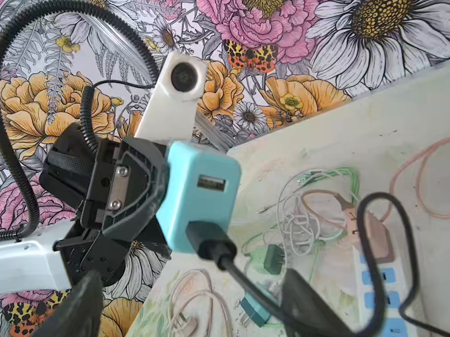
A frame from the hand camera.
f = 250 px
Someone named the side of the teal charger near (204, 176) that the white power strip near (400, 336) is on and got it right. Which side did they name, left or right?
right

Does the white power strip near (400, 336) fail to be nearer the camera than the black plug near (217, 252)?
yes

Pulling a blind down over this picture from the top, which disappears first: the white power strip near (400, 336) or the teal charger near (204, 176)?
the teal charger

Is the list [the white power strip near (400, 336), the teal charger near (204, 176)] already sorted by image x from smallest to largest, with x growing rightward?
no

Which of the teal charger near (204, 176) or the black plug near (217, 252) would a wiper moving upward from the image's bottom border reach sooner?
the black plug

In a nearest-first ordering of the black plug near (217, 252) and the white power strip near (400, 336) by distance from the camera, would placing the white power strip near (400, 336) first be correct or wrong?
wrong

